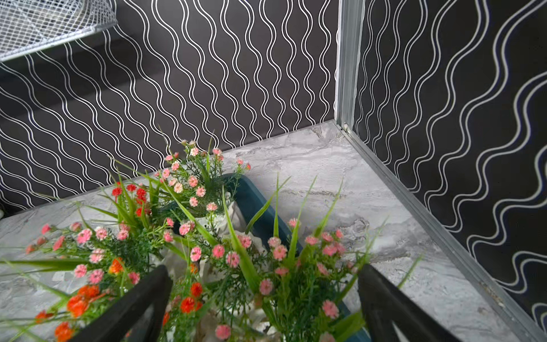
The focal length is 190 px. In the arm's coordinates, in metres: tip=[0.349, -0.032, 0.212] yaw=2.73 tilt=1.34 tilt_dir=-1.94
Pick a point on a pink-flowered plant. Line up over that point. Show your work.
Pink-flowered plant: at (296, 266)
Going straight down, the gripper lands at: (286, 319)
Error right in the image: about 0.013 m
Error up in the image: about 0.026 m
Image right, in the arm's axes = (cos(yaw), sin(yaw)) = (cos(2.73), sin(2.73)) = (-0.916, 0.400)
Image up, in the arm's axes = (-sin(yaw), cos(yaw)) = (-0.400, -0.916)
Move = error right * image right + error up * image up = 0.013 * (-0.916, 0.400) + 0.026 * (-0.400, -0.916) = (-0.022, -0.019) m
New position = tip + move = (0.349, -0.032) + (-0.022, -0.019) = (0.327, -0.051) m
Length of the move = sqrt((-0.022)^2 + (-0.019)^2) = 0.029 m
Lined up before the move (within 0.02 m)? 0.029 >= 0.02, so no
